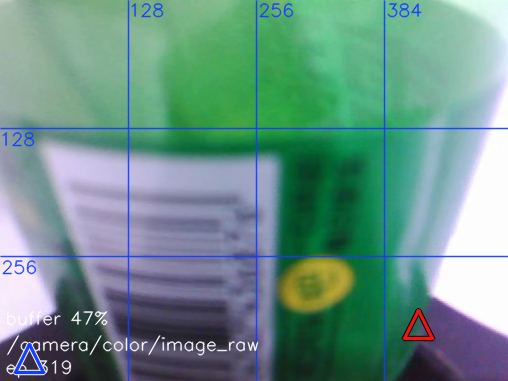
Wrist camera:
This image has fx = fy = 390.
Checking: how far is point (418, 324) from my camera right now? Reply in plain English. 7.0 centimeters.
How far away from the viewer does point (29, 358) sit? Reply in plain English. Point (29, 358) sits about 6.1 centimeters away.
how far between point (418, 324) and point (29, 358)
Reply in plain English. That's roughly 6.5 centimeters.
